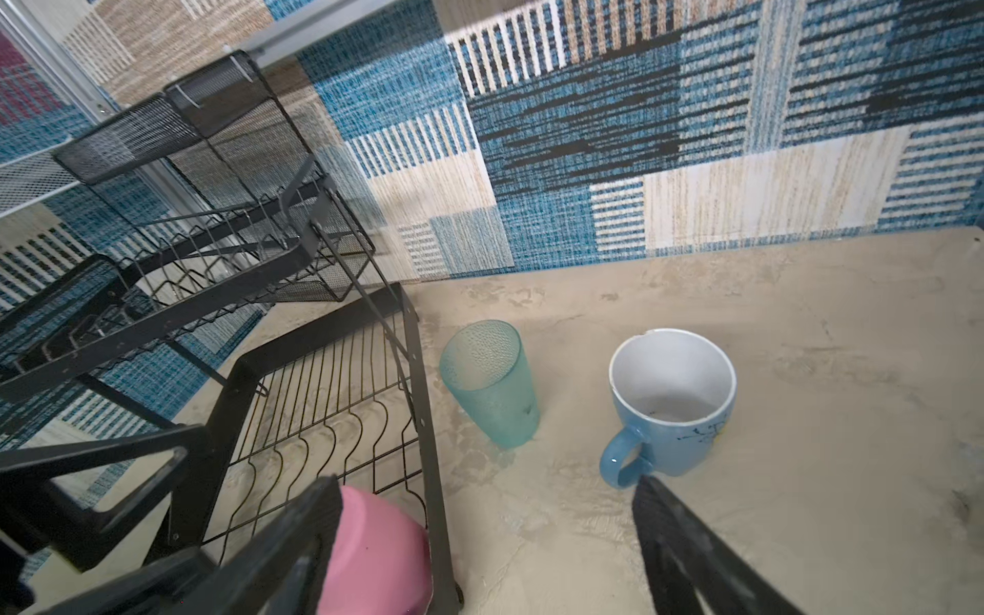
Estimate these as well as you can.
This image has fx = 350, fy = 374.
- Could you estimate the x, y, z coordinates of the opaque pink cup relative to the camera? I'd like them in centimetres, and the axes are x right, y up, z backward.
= -7.2, -17.0, -22.9
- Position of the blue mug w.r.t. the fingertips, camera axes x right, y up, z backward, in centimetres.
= 16.3, -0.7, -21.1
